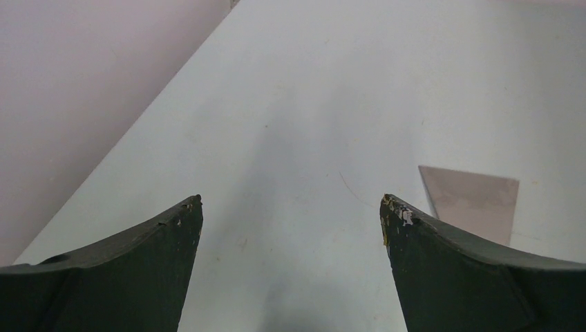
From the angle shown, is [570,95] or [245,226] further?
[570,95]

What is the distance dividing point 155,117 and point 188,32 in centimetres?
18.0

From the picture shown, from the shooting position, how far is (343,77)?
35.4 centimetres

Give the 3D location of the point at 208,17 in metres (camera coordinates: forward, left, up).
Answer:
(0.469, 0.138, 0.236)

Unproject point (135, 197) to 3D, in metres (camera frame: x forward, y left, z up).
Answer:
(0.264, 0.143, -0.028)

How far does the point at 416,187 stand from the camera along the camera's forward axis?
262 millimetres

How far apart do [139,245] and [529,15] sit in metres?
0.557

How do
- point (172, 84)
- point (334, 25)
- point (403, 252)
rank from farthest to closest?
point (334, 25)
point (172, 84)
point (403, 252)

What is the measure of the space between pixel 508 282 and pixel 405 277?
6.0 centimetres

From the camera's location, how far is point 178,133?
1.012 ft

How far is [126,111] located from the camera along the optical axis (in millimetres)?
359

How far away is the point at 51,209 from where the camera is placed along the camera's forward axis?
28.9 cm

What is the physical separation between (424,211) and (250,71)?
9.98 inches

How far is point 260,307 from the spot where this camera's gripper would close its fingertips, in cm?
10.1

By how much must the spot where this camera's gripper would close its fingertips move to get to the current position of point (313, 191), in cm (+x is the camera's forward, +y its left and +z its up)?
(11.3, -1.8, -0.3)

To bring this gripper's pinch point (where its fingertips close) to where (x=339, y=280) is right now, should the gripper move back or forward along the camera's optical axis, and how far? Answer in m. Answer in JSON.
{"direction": "forward", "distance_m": 0.068}

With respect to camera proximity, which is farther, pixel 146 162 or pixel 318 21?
pixel 318 21

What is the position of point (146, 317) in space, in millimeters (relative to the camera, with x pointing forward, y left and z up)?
(92, 47, -47)

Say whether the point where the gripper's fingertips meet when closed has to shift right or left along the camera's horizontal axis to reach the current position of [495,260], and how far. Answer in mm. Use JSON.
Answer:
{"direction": "right", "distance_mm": 49}

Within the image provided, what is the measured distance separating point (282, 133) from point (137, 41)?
21.6 cm

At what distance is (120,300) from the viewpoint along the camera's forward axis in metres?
0.078

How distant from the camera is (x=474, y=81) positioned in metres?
0.341

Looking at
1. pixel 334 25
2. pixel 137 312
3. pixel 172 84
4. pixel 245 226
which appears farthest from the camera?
pixel 334 25

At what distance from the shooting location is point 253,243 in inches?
9.28

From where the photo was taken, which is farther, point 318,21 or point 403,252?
point 318,21

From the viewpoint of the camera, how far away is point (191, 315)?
0.206 m
